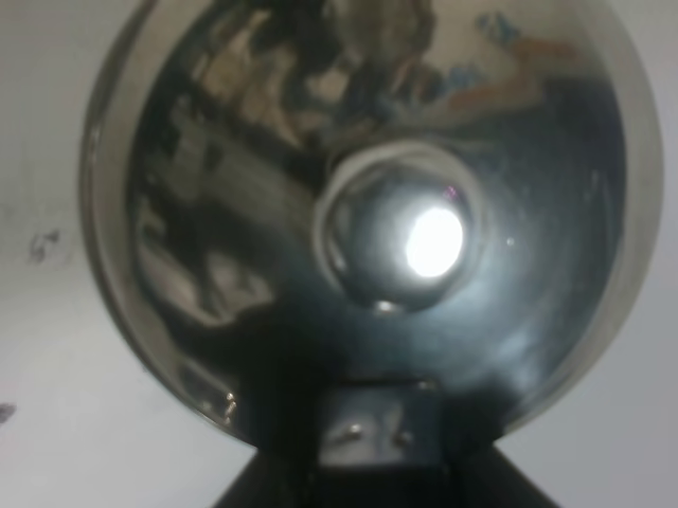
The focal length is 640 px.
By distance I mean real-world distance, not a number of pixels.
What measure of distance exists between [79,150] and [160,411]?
0.532 ft

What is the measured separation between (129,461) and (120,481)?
0.044ft

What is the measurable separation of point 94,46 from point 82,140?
2.8cm

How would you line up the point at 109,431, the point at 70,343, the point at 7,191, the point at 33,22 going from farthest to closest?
1. the point at 109,431
2. the point at 70,343
3. the point at 7,191
4. the point at 33,22

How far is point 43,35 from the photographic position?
15.3 centimetres

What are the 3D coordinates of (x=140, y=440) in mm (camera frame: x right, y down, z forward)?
(-96, 89, 311)

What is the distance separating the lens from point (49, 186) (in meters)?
0.181

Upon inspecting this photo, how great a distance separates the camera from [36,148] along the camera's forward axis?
0.562ft

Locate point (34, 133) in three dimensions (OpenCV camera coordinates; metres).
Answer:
(-0.079, -0.031, 0.168)

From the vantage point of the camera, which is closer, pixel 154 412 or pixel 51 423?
pixel 51 423

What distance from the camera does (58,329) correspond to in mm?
221

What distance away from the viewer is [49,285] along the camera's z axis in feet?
0.671

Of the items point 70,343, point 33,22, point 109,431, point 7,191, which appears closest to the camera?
point 33,22

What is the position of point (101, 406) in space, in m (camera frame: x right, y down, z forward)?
(-0.099, 0.062, 0.268)

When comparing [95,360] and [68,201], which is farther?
[95,360]

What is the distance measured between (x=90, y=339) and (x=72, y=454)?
7.2 centimetres

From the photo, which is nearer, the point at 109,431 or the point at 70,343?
the point at 70,343

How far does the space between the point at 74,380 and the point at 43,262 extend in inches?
2.59

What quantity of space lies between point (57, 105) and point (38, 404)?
4.86 inches

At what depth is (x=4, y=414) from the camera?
0.750 feet

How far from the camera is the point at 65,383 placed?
0.242m

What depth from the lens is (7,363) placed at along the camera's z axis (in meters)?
0.214

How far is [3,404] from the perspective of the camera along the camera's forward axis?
0.740ft
